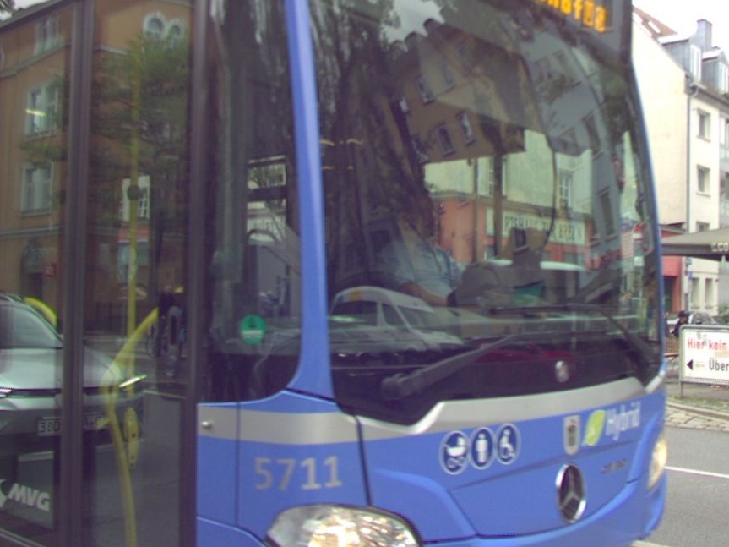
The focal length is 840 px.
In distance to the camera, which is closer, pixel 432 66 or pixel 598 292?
pixel 432 66

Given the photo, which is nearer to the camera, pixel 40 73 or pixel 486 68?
pixel 40 73

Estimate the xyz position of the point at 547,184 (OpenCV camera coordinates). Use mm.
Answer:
(950, -446, 4354)

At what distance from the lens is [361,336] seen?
2.75m

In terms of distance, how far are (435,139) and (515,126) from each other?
2.84ft

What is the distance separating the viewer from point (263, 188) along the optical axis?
8.06 ft

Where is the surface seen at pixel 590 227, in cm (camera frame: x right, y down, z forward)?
(108, -21, 403)

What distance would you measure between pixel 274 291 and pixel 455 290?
3.74 feet

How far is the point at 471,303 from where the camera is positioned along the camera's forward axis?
3278mm

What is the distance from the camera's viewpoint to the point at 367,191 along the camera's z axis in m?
4.50

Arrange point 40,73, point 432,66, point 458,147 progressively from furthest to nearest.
point 458,147
point 432,66
point 40,73

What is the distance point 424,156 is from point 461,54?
1273 mm

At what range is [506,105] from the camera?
3907 mm

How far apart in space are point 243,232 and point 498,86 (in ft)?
6.04

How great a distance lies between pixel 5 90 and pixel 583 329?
264 centimetres

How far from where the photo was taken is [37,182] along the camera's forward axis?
9.76 feet

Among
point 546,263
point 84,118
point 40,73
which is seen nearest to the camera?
point 40,73

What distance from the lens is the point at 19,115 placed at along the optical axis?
3.06m

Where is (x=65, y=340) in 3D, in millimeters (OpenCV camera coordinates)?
(-1103, 240, 3120)

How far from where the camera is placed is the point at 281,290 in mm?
2444

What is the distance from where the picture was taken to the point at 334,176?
5.56 metres

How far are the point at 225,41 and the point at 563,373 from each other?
6.84ft

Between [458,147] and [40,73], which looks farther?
[458,147]
